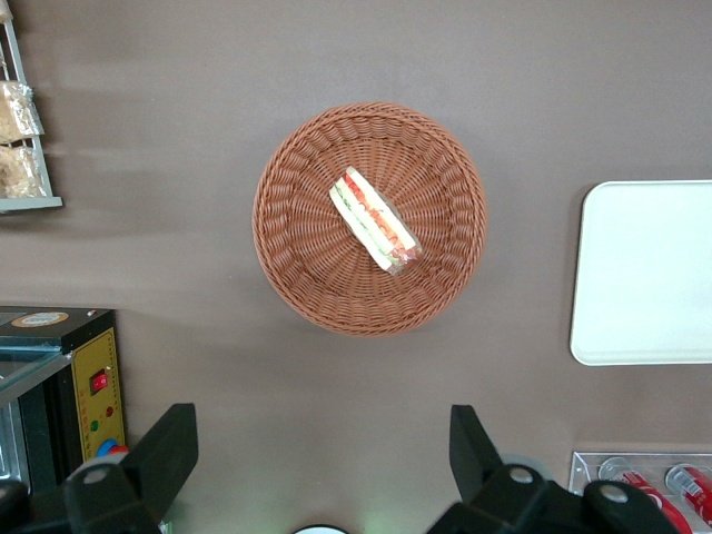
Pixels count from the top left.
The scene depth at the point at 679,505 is 673 mm.
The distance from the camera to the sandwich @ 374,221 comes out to 495 mm.
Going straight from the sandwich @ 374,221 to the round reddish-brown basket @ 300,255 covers 141 mm.
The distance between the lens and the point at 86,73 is 556 mm.
